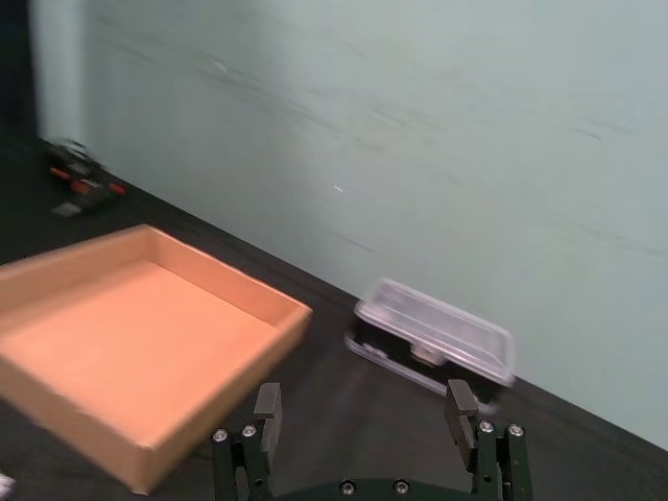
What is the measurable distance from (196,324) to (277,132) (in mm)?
524

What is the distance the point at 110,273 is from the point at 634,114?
2.266 ft

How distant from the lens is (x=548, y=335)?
0.69 m

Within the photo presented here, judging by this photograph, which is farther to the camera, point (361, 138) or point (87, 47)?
point (87, 47)

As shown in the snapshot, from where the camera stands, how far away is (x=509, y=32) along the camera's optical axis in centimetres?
60.0

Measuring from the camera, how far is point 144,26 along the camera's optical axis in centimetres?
88.5

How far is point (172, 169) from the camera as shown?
95.9 centimetres

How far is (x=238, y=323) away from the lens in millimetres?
406

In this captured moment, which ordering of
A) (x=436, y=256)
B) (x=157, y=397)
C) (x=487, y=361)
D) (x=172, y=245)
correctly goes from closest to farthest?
(x=157, y=397)
(x=487, y=361)
(x=172, y=245)
(x=436, y=256)

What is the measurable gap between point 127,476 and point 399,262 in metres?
0.60

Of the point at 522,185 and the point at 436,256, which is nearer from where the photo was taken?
the point at 522,185

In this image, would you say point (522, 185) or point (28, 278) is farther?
point (522, 185)

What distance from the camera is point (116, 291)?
393 millimetres

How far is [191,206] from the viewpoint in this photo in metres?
0.97

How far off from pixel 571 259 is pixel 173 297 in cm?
58.5

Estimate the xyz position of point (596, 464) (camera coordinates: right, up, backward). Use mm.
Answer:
(244, -198, -378)

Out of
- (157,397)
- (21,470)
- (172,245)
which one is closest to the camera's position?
(21,470)

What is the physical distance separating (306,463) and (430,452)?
0.11 meters

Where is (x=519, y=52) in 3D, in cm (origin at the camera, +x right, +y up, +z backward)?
(27.5, 29.3, -60.1)

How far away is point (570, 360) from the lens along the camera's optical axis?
687 millimetres

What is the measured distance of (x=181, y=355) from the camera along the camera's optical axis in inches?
13.58

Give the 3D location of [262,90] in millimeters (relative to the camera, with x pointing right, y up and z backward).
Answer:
(-138, 315, -802)

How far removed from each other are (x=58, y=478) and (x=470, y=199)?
2.082 feet
